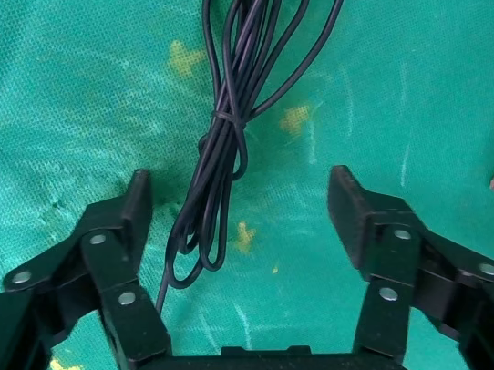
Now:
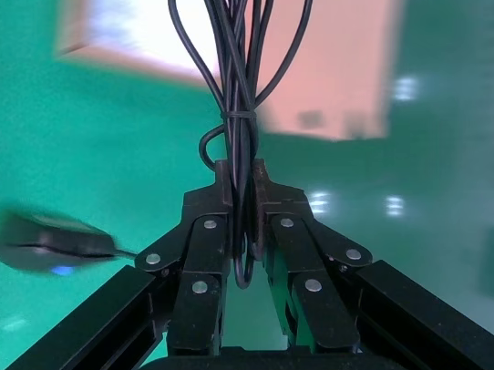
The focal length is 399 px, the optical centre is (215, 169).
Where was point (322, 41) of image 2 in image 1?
out of view
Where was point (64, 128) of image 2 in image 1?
hidden
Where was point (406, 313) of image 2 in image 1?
on the gripper
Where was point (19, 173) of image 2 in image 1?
hidden
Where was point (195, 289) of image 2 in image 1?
on the gripper
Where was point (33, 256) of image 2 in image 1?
out of view
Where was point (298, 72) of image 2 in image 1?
out of view
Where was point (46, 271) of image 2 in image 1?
out of view
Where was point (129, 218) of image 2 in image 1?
out of view
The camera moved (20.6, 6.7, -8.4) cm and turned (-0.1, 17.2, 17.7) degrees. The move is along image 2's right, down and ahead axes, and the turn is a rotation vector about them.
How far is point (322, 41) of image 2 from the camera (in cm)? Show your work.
Same point in image 1: out of view, so can't triangulate
Depth ≈ 51.0 cm
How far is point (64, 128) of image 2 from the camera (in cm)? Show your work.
Same point in image 1: hidden, so can't triangulate
Depth ≈ 34.6 cm
